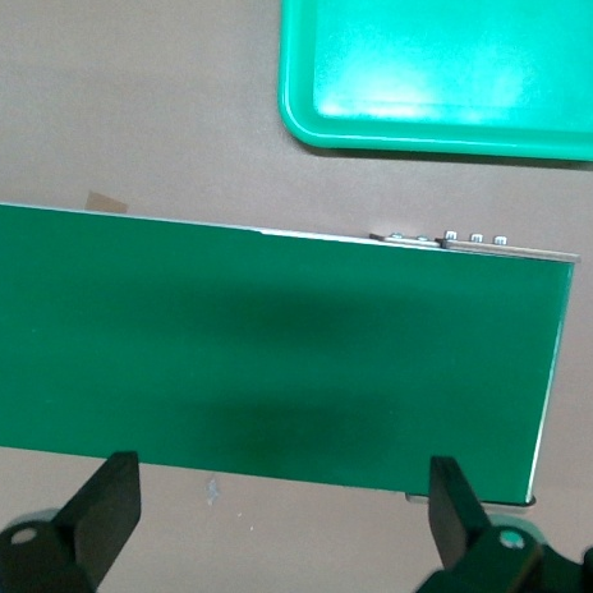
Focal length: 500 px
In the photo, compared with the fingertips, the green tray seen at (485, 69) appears higher.
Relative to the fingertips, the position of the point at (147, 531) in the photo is lower.
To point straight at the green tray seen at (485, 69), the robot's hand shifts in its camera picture up.
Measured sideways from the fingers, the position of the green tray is 12 centimetres to the right.
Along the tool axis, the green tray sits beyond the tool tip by 19 centimetres.
